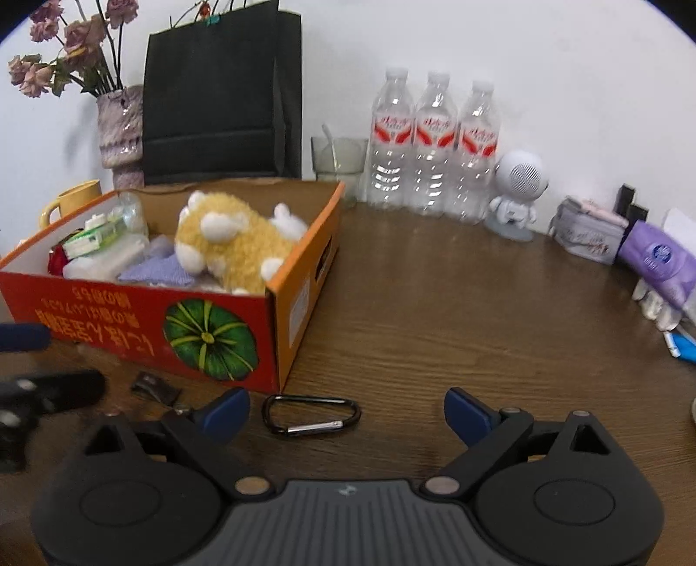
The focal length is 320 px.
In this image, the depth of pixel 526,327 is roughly 10in.
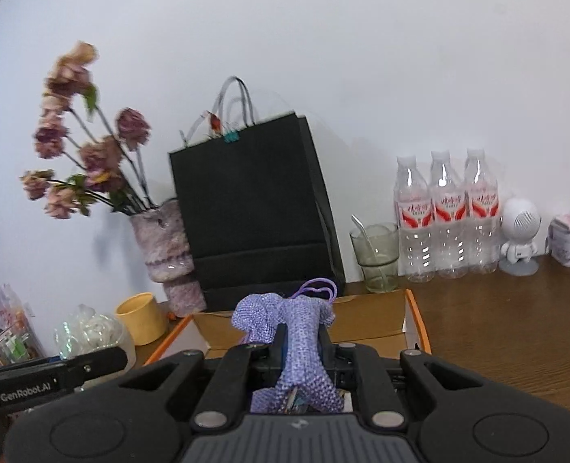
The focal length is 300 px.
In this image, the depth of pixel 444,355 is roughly 12in.
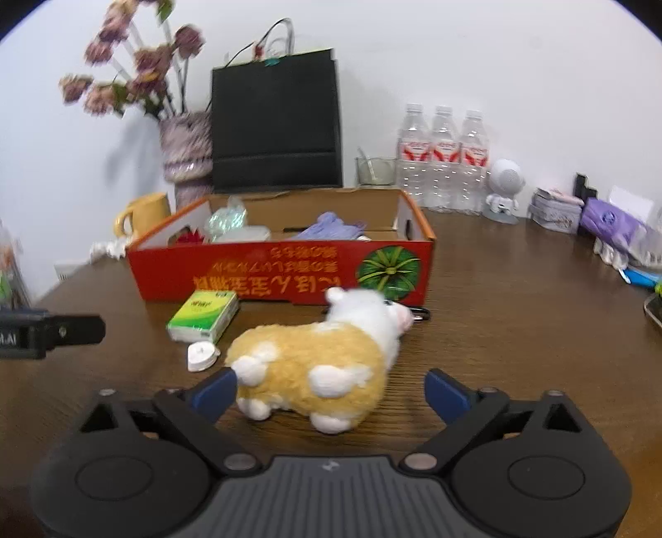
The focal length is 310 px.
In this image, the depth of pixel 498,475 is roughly 2in.
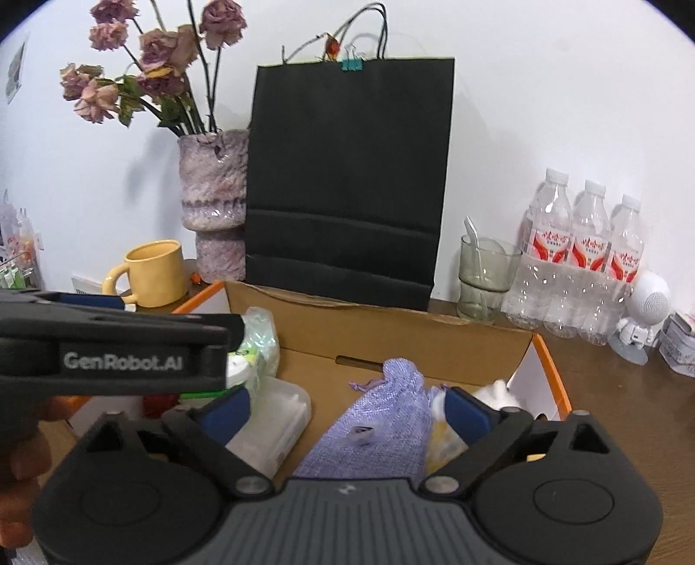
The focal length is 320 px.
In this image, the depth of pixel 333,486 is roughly 2in.
